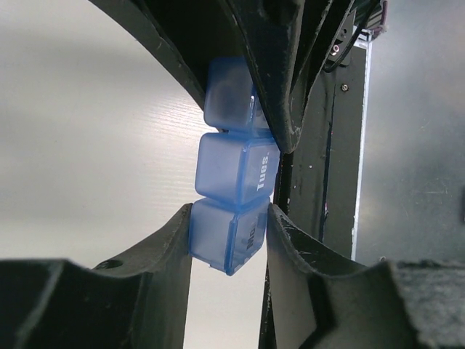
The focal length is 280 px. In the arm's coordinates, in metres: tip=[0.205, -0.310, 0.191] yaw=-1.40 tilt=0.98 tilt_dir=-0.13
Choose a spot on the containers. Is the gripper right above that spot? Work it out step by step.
Containers: at (235, 170)
Where the gripper would land: (231, 210)
Gap right in the image ~ -0.015 m
Gap up in the image ~ 0.019 m
Image right, in the arm's axes = (cos(yaw), sin(yaw)) = (cos(-1.40), sin(-1.40)) = (0.170, -0.985)
Image up, in the arm's axes = (-sin(yaw), cos(yaw)) = (0.985, 0.170)
Move = gap right * image right + gap up * image up = -0.015 * (0.170, -0.985) + 0.019 * (0.985, 0.170) = (0.016, 0.018) m
Goal = tip + move = (0.205, -0.310) + (0.016, 0.018) = (0.221, -0.292) m
Length of the move = sqrt(0.016**2 + 0.018**2) = 0.024 m
Lined up (within 0.02 m)? 0.024 >= 0.02, so no
